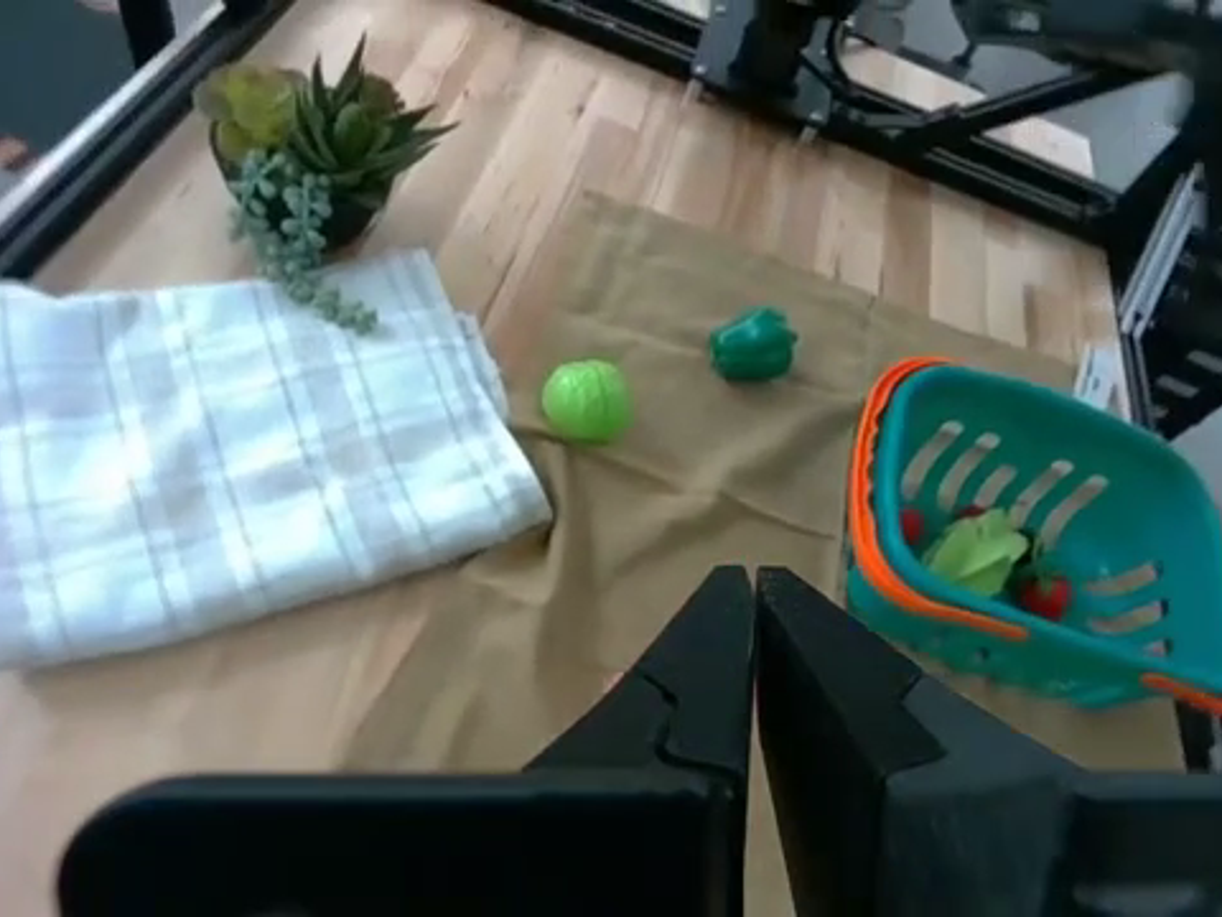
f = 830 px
Input: So which one is bigger in real life, the green ball or the white towel at pixel <230, 459>?
A. the green ball
B. the white towel
Output: B.
Input: Compared with the white towel at pixel <230, 459>, which side is the tan cloth at pixel <716, 485> on in the image, left or right?
A. left
B. right
Output: B.
Input: Is the green pepper narrow enough for a 110 mm grip?
A. Yes
B. No
Output: A.
Input: From the camera's view, to reach the green ball, which way must the white towel at pixel <230, 459> travel horizontally?
A. right
B. left
Output: A.
Input: To end up at the green pepper, should the white towel at pixel <230, 459> be nudged left or right?
A. right
B. left
Output: A.
Input: Assuming the tan cloth at pixel <716, 485> stays put, should the green pepper be carried down or up in the picture to reach it?
A. up
B. down
Output: B.
